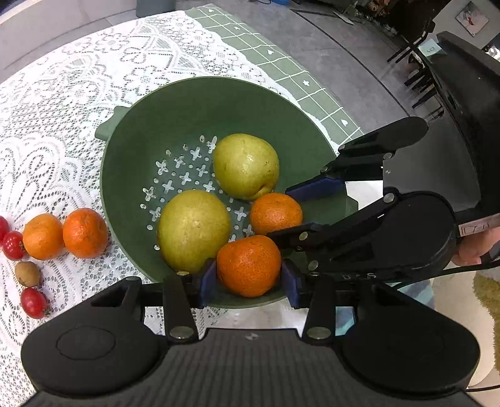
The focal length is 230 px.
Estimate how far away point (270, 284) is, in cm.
13.8
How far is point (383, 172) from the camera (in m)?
0.129
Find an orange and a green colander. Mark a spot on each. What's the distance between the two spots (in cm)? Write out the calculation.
Orange: pixel (249, 263), depth ~ 13.3 cm
Green colander: pixel (158, 153), depth ~ 21.9 cm
Offset across the image ~ 12.7 cm
Depth offset = 21.9 - 13.3 = 8.6 cm
Total distance = sqrt(offset across the image**2 + depth offset**2) = sqrt(12.7**2 + 8.6**2) = 15.3 cm
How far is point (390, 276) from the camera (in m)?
0.098
